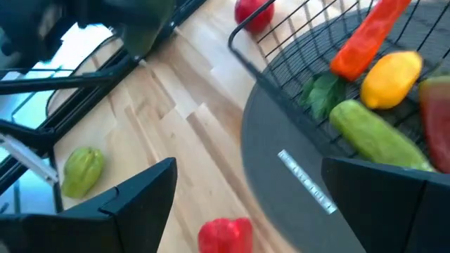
The red tomato at [261, 21] sits 38.6 centimeters from the camera.
The distance from the fingertips to the red pepper at [352, 60] is 24.4 centimeters.
I need to move sideways to line up with the red tomato at [261, 21], and the move is 4.4 centimeters right.
Going by the hand-eye camera, the hand must shift toward the red tomato at [261, 21] up.
